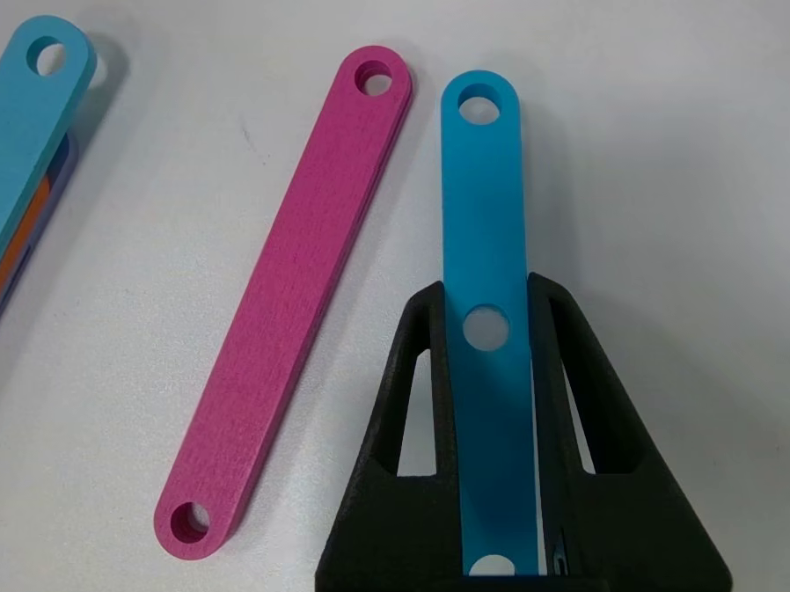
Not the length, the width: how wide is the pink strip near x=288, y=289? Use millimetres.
20 mm

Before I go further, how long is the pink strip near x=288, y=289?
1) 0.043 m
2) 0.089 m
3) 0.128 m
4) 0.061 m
3

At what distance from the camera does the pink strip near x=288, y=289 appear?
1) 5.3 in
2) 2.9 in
1

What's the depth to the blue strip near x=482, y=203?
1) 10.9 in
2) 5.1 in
2

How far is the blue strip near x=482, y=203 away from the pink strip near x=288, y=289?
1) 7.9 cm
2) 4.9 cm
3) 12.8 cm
2

